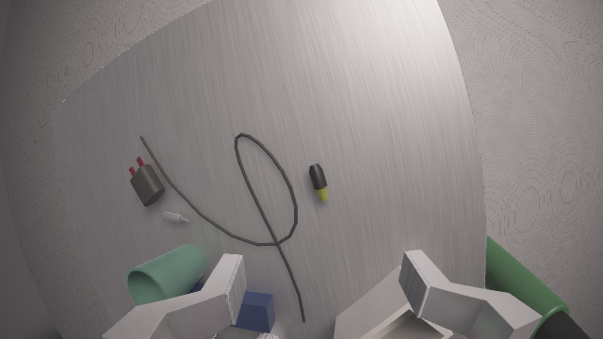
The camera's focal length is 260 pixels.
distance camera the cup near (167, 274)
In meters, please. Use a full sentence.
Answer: Seen from the camera, the cup near (167, 274) lies at a depth of 0.232 meters.
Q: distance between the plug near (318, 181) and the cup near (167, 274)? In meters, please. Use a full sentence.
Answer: A straight line from the plug near (318, 181) to the cup near (167, 274) would be 0.188 meters long.
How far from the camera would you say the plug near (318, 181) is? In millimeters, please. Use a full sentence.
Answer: The plug near (318, 181) appears at a camera distance of 254 millimeters.
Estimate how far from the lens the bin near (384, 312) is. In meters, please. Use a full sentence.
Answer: Measured from the camera, the bin near (384, 312) is 0.215 meters away.
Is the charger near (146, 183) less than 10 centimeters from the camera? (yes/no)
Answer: No.
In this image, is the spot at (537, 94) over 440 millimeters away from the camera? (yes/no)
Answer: Yes.
